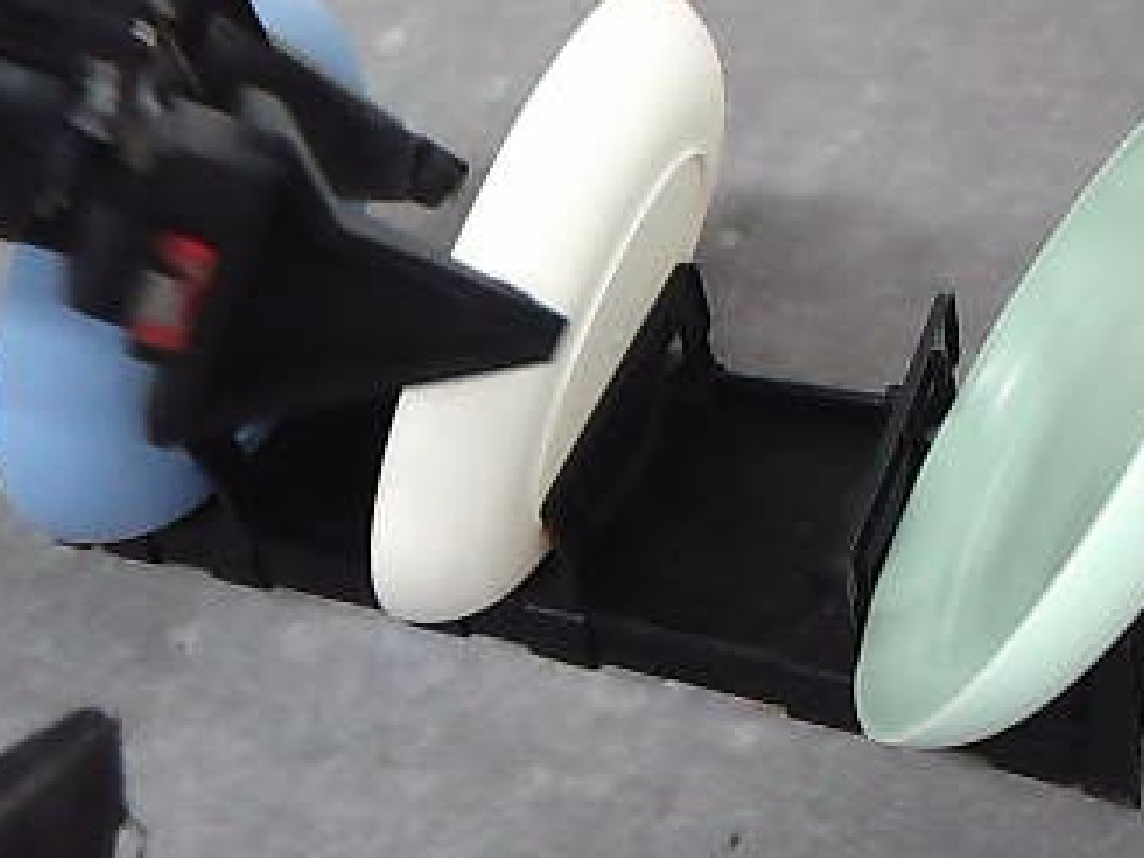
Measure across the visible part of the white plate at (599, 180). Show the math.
Real span ≈ 18.3 cm
Edge pixels: (391, 611), (691, 10)
Span in the image = √((691 - 391)² + (611 - 10)²) = 672 px
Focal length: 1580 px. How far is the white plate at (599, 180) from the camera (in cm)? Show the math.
Distance = focal length · real span / span in the image = 1580 · 18.3 / 672 = 43.0 cm
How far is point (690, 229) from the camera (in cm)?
49.4
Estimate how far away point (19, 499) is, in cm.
47.2
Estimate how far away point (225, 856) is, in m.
0.484
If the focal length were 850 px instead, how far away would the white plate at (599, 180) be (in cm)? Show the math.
Distance = focal length · real span / span in the image = 850 · 18.3 / 672 = 23.1 cm
